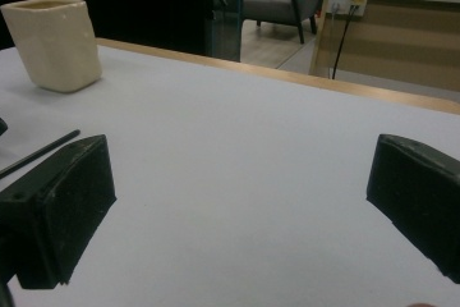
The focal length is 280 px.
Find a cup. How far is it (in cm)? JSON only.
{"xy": [51, 41], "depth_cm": 34.6}
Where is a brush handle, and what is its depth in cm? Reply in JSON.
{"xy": [21, 164], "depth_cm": 26.2}
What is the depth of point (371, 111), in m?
0.35
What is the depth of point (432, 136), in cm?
30.9
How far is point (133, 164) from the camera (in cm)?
26.9
